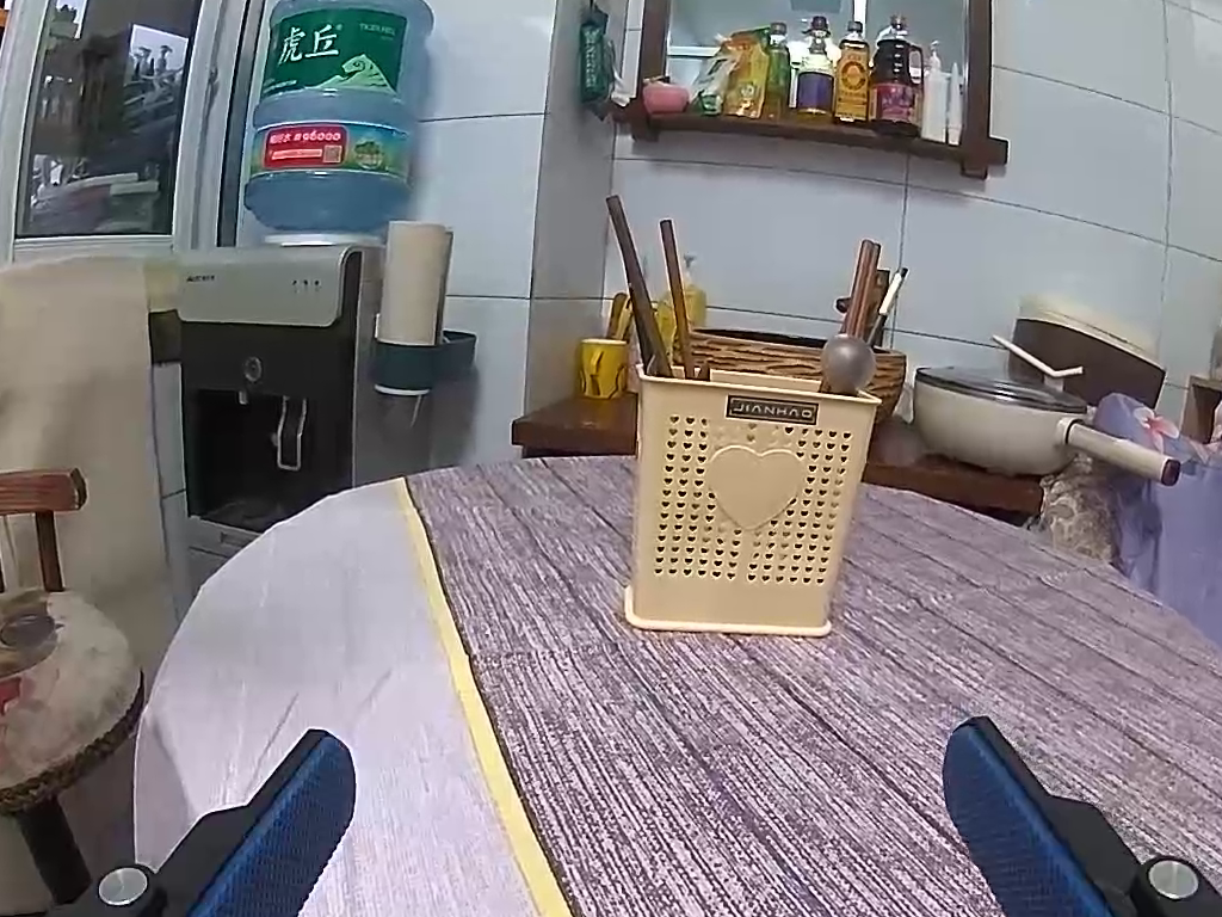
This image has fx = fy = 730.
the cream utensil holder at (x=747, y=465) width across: 132 millimetres.
